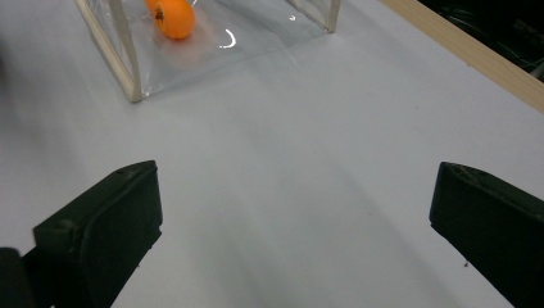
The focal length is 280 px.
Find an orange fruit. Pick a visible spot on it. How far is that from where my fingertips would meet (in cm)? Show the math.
Where the fingertips would meet: at (293, 170), depth ≈ 11.2 cm
Orange fruit: at (172, 17), depth ≈ 28.0 cm
Forward = object depth - fingertip depth = 28.0 - 11.2 = 16.8 cm
Right of the fingertips ≈ -10.9 cm
Down from the fingertips ≈ -14.4 cm
Straight-line distance = √(forward² + right² + down²) = √(16.8² + (-10.9)² + (-14.4)²) = 24.7 cm
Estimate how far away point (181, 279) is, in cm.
17.7
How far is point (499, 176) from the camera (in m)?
0.243
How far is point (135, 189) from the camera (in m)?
0.071
